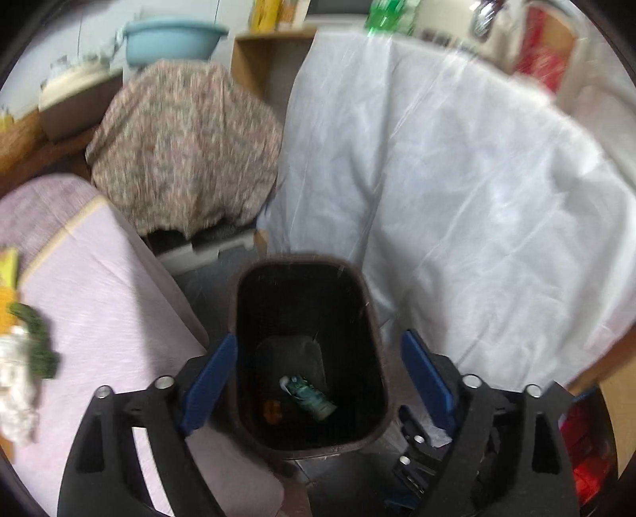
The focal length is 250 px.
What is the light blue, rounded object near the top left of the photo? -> A basin
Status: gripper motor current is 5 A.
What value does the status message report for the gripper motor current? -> The reported gripper motor current is 5 A.
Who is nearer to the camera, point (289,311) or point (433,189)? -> point (433,189)
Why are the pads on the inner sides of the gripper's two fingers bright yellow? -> The pads on the gripper's fingers are blue, not yellow.
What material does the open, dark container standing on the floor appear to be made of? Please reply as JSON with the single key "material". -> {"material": "plastic"}
